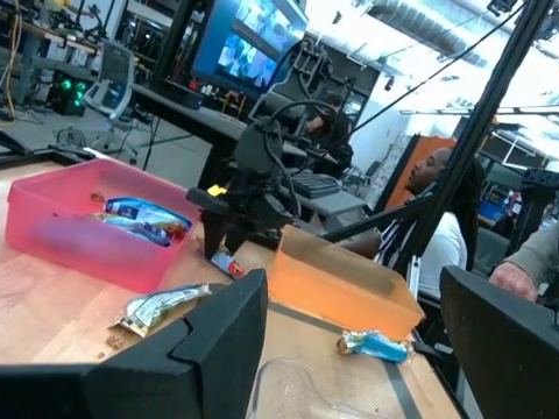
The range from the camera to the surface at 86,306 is 0.396 m.
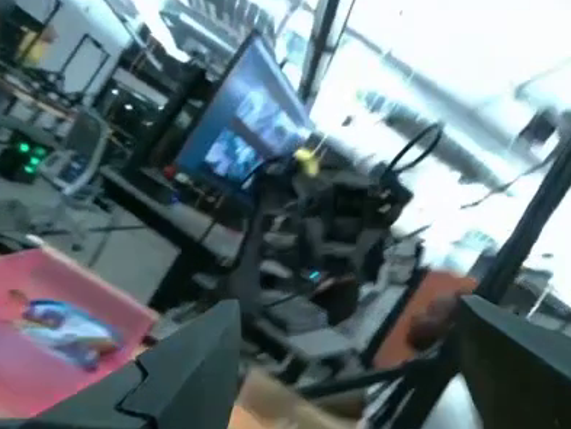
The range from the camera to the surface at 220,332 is 0.087 m.
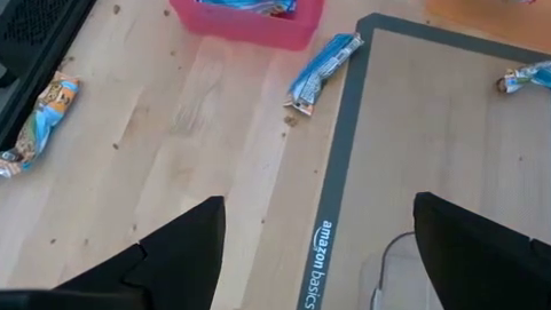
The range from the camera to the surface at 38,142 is 0.407 m.
